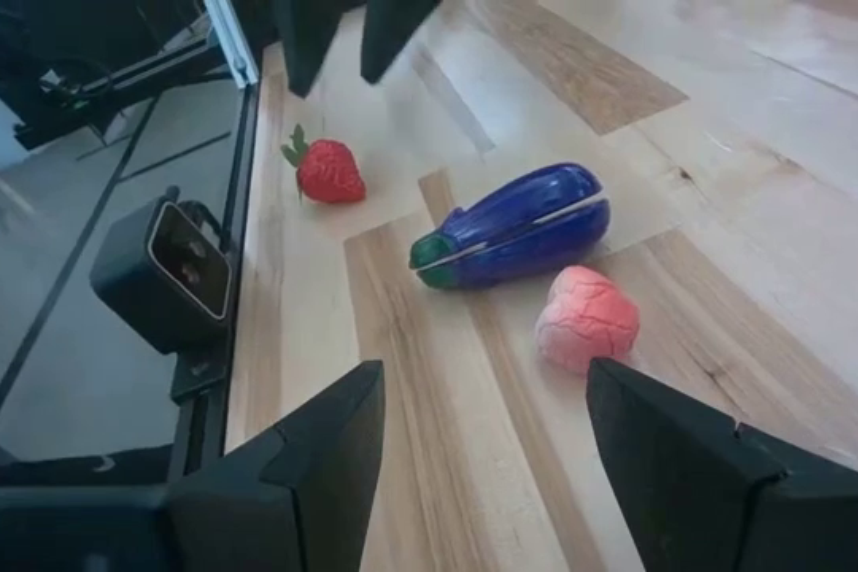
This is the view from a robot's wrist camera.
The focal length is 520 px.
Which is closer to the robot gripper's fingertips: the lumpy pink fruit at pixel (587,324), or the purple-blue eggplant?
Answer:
the lumpy pink fruit
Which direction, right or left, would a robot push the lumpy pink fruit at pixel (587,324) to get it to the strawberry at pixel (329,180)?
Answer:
left
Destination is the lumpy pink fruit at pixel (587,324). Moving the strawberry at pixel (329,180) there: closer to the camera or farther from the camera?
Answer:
closer
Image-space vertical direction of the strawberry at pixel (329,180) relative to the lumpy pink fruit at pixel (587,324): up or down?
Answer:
up
